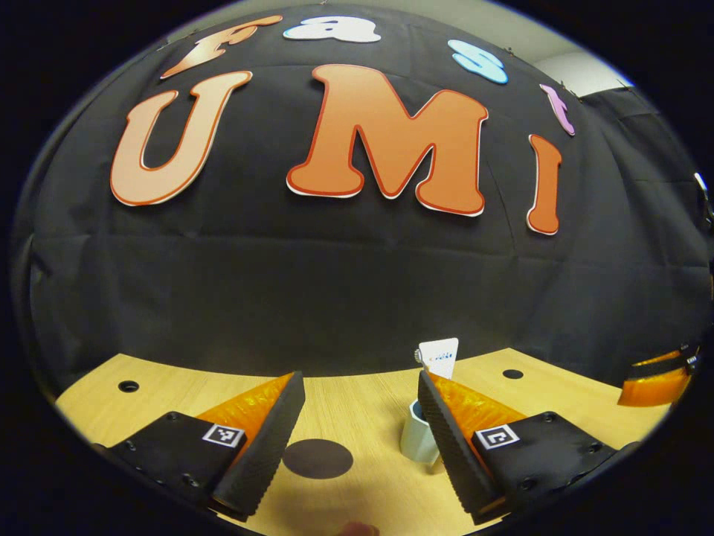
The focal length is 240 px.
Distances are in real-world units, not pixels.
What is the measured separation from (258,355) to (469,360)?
1.729ft

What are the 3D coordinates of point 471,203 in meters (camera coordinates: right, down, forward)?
(0.225, -0.145, 0.414)

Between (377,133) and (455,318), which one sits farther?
(455,318)

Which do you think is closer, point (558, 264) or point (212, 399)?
point (212, 399)

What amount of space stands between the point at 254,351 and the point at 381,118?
543 millimetres

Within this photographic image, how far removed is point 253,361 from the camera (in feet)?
1.37

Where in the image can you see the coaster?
(318, 458)

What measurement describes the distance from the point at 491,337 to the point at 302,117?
27.97 inches

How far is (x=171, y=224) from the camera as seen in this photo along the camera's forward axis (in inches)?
12.36

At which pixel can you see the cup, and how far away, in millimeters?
[417, 439], 233 millimeters

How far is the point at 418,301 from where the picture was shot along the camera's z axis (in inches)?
17.97

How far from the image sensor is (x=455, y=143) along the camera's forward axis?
0.37m

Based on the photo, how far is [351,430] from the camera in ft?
1.03

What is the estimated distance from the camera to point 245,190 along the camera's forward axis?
33.0 cm

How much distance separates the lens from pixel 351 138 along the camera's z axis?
338mm

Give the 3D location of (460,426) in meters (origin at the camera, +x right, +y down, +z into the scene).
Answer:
(0.042, 0.073, 0.070)

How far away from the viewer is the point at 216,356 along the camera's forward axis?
0.40m

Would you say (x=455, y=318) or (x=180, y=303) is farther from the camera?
(x=455, y=318)

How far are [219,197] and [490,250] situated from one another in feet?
1.76
